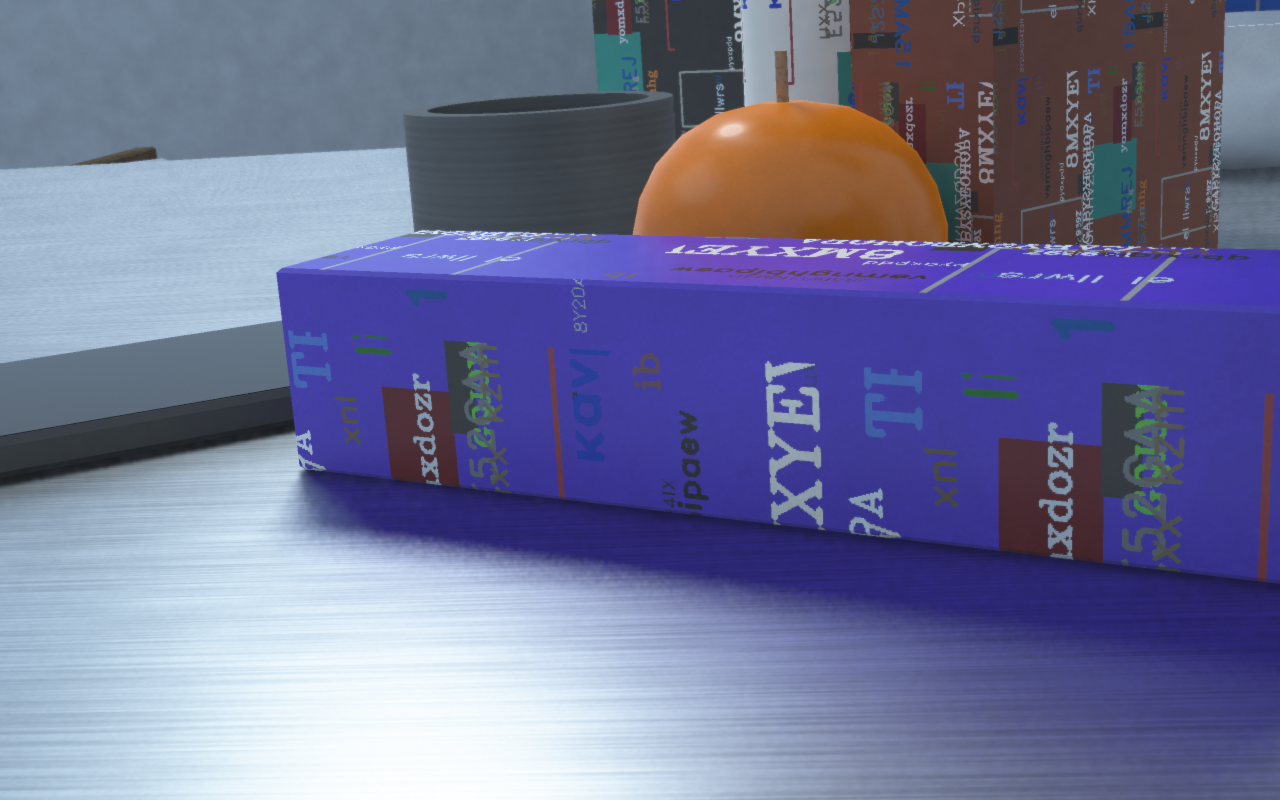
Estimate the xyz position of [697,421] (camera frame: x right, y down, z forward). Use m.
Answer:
(0.009, 0.003, 0.254)

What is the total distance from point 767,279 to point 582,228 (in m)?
0.27

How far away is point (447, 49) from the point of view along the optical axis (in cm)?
388.6

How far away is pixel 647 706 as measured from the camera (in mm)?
191

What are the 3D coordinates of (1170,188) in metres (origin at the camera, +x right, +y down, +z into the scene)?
(0.125, -0.050, 0.371)

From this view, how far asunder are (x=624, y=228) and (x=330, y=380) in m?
0.24

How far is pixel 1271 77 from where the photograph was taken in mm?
581

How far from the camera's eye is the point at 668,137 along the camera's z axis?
0.53 metres

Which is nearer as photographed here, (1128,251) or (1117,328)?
(1117,328)

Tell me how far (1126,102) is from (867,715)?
0.21 metres

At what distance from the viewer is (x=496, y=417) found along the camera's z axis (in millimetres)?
273

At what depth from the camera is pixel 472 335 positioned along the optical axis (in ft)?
0.89

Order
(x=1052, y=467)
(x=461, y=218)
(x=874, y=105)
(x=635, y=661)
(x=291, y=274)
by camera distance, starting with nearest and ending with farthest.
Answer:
1. (x=635, y=661)
2. (x=1052, y=467)
3. (x=291, y=274)
4. (x=874, y=105)
5. (x=461, y=218)

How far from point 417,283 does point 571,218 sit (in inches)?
9.28

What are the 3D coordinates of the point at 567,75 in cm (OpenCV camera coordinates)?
(-18.9, -84.7, 412.2)

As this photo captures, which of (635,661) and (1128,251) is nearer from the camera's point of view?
(635,661)

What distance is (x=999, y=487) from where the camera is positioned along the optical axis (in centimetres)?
23.1

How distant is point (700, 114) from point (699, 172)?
1.363 feet

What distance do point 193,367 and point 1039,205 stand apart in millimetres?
189

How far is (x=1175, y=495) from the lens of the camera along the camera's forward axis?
21.9 centimetres

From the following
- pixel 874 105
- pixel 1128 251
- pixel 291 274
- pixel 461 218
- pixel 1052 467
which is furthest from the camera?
pixel 461 218

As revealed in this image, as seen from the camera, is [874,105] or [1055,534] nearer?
[1055,534]

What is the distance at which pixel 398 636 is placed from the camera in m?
0.22
